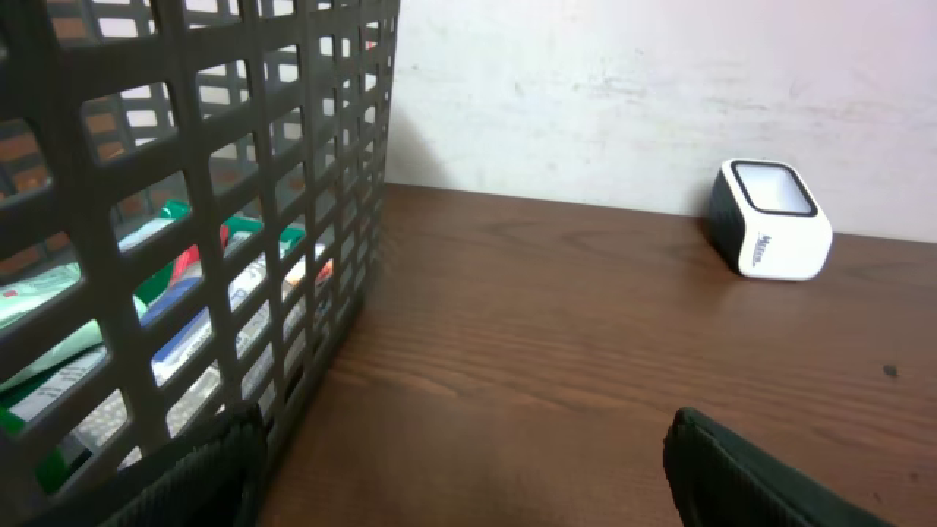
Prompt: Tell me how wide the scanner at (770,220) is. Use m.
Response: 0.127 m

